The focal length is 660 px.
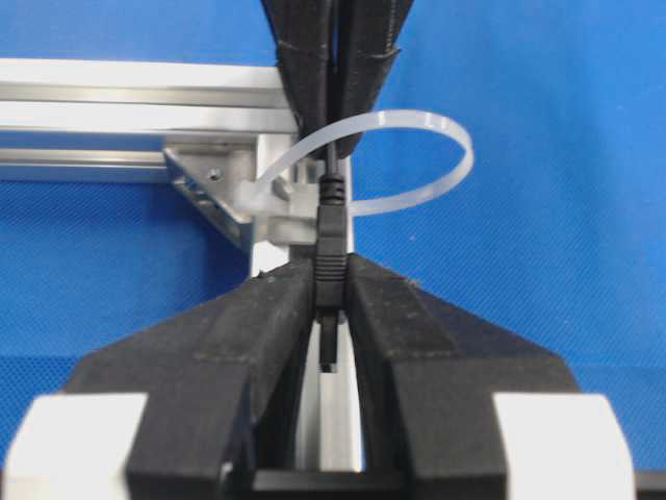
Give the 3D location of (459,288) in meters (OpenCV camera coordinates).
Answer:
(0.046, 0.014, 0.222)

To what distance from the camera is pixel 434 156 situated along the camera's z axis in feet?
0.82

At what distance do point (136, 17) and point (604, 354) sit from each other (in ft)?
0.73

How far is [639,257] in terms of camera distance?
0.764 feet

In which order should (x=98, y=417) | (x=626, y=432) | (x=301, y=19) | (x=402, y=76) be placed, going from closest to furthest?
(x=98, y=417)
(x=301, y=19)
(x=626, y=432)
(x=402, y=76)

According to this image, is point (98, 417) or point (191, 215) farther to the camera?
point (191, 215)

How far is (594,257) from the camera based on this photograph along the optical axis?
23.2 cm

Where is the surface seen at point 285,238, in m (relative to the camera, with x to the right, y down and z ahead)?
(-0.010, -0.002, 0.192)

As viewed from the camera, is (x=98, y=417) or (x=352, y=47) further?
(x=352, y=47)

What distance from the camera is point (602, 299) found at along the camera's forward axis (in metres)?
0.22

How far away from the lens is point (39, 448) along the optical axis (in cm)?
6.3

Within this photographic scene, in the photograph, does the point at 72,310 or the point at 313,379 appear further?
the point at 72,310

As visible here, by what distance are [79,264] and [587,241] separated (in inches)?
6.90

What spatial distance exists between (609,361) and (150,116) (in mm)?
168

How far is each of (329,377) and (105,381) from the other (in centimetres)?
11.3

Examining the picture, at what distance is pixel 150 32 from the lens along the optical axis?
0.27m

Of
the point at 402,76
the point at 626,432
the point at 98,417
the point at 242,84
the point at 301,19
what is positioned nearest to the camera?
the point at 98,417

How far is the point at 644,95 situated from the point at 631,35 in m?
0.04

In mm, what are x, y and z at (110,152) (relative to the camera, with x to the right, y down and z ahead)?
(-72, -32, 225)

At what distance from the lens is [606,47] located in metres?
0.29

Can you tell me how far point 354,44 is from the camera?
0.553 ft

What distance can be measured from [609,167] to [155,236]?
0.17 metres

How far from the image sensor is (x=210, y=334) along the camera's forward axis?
8.6 cm
